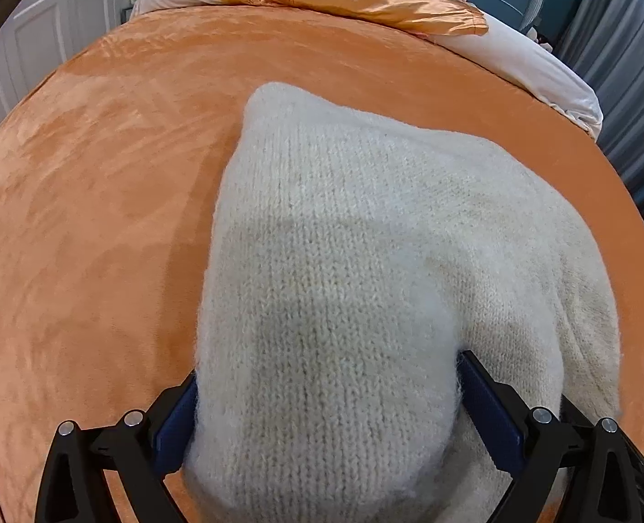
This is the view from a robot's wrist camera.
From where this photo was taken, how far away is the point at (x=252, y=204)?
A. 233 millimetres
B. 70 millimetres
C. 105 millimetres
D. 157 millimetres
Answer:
C
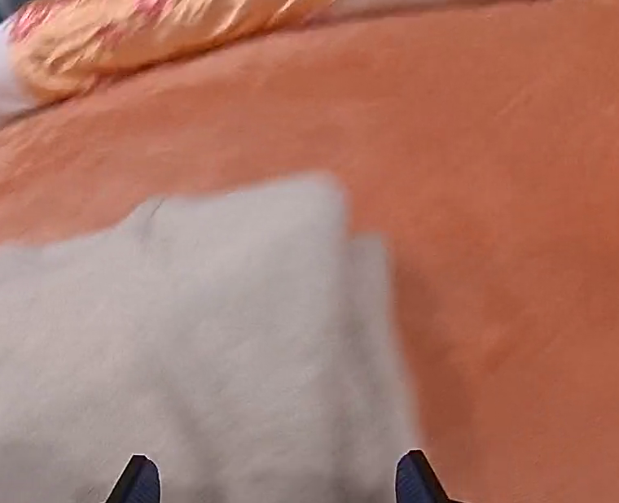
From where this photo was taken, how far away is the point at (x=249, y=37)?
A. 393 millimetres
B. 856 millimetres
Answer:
B
